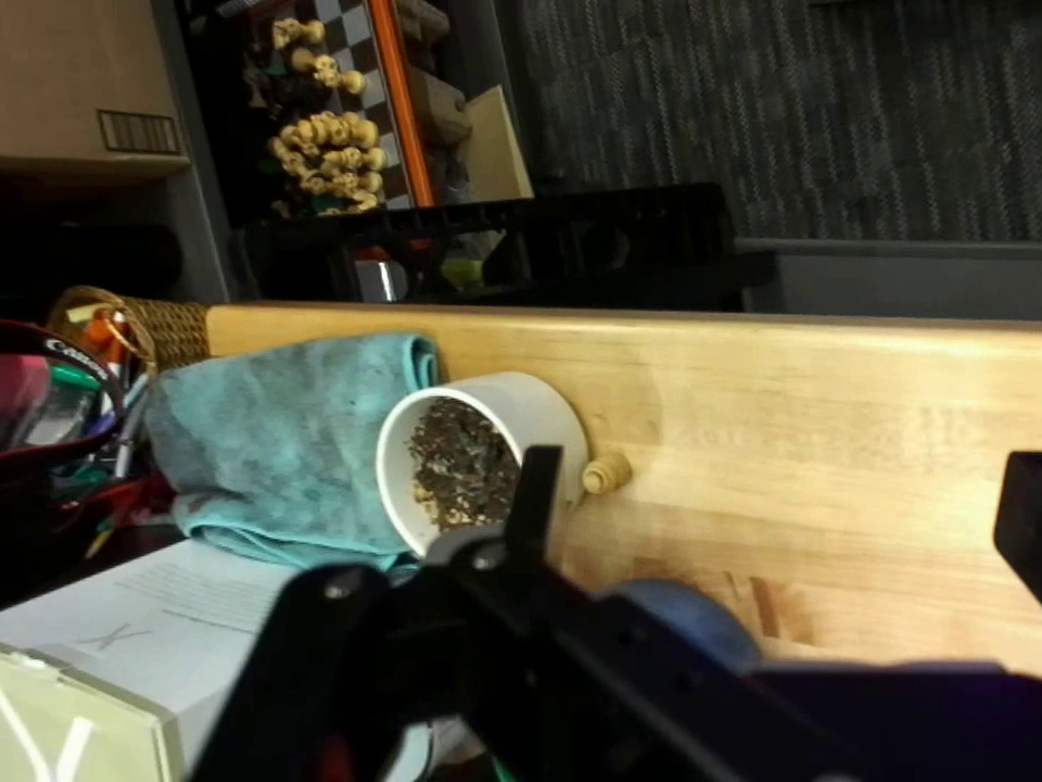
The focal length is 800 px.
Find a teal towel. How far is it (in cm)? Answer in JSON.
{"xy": [267, 419], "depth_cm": 43.4}
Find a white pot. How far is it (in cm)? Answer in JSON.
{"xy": [512, 398], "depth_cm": 34.0}
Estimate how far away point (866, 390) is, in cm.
30.3
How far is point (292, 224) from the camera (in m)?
0.801
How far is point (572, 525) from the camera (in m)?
0.383
